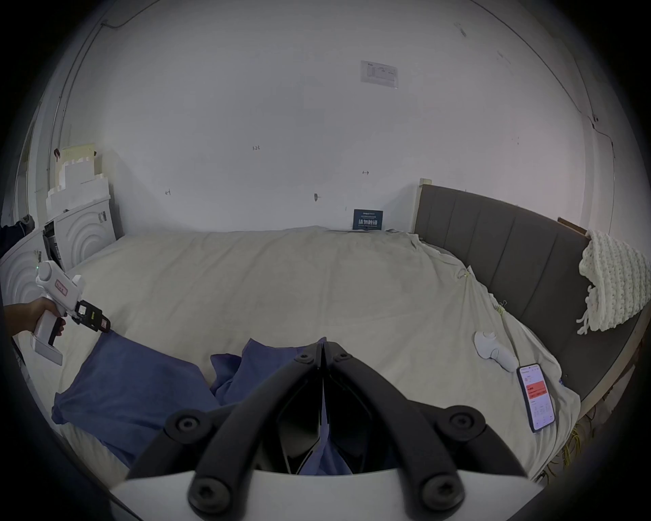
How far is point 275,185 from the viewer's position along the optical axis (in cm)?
99.5

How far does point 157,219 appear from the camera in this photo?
99.4 centimetres

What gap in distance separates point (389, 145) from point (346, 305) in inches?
37.32

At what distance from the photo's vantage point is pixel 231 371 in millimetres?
262

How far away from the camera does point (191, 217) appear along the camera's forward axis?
1.021 meters

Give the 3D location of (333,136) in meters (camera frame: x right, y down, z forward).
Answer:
(0.039, -0.672, 0.899)

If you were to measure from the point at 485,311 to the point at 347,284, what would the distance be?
40.3 centimetres

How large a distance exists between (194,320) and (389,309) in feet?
1.530

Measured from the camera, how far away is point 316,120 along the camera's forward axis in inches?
33.70

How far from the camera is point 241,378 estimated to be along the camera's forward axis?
25.3 cm

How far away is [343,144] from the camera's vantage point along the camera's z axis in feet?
3.021

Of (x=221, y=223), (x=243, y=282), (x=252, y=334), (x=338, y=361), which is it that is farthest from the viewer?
(x=221, y=223)

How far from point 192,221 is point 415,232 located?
136.4 centimetres

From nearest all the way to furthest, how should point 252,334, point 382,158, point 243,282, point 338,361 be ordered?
point 338,361 < point 252,334 < point 243,282 < point 382,158

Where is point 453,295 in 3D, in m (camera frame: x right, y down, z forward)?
(0.365, 0.099, 0.466)

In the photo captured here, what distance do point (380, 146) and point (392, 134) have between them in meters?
0.101

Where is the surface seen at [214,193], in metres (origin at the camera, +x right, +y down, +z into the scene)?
(-0.665, -0.400, 0.978)

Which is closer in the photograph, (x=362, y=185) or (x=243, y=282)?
(x=243, y=282)

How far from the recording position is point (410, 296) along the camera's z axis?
48.1cm

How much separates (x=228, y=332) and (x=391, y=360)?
333 mm

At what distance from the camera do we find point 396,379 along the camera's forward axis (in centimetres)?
27.6

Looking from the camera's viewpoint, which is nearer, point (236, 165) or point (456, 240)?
point (456, 240)

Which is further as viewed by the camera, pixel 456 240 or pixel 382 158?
pixel 382 158
